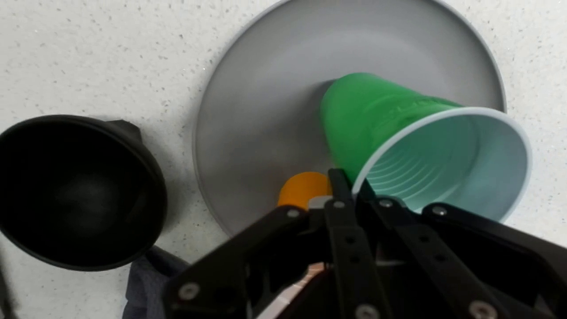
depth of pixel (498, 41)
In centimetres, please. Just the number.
26.4
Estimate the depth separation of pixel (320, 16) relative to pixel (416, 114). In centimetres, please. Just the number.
10.7
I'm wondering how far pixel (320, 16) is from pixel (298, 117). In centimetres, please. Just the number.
8.1
